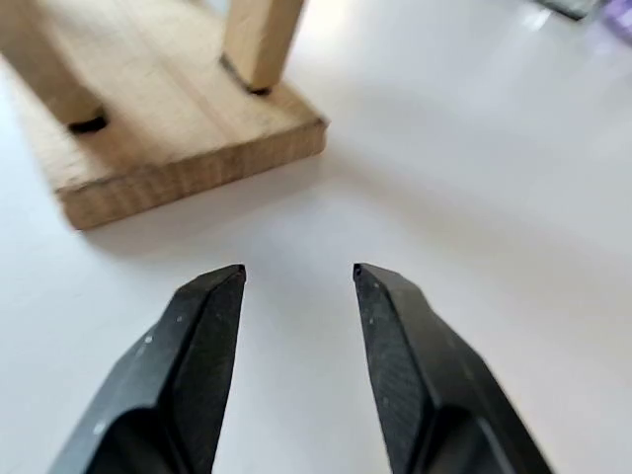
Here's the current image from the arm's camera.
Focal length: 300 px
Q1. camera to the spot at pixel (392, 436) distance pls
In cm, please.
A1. 6.6 cm

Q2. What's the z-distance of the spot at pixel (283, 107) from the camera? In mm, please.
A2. 170 mm

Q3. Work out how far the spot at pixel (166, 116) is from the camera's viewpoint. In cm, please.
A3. 15.0 cm

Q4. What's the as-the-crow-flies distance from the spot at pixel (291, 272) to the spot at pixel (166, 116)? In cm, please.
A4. 10.1 cm

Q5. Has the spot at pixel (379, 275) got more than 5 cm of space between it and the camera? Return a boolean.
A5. true

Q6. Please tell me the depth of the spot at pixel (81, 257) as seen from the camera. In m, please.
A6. 0.123 m

